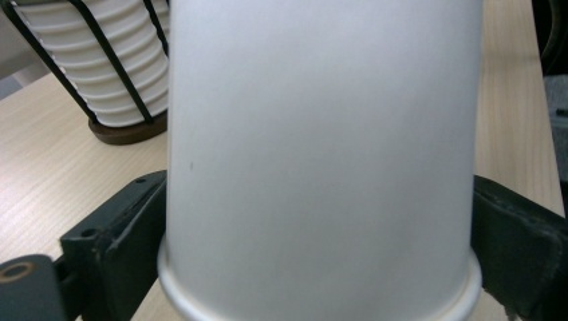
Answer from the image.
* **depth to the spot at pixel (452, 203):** 6 cm
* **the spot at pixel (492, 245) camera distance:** 7 cm
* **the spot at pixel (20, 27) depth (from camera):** 21 cm
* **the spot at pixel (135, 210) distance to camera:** 7 cm
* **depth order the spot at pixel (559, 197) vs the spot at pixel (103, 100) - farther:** The spot at pixel (103, 100)
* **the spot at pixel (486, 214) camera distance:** 7 cm
